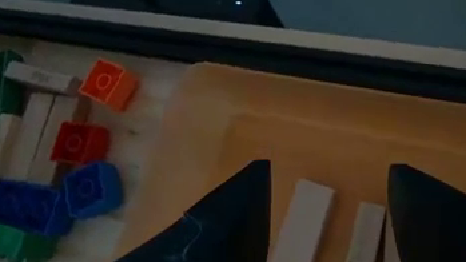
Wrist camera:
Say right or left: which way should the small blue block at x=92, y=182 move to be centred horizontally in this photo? right
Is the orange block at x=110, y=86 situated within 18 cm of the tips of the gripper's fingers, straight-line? nope
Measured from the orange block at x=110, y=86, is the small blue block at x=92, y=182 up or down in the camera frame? down
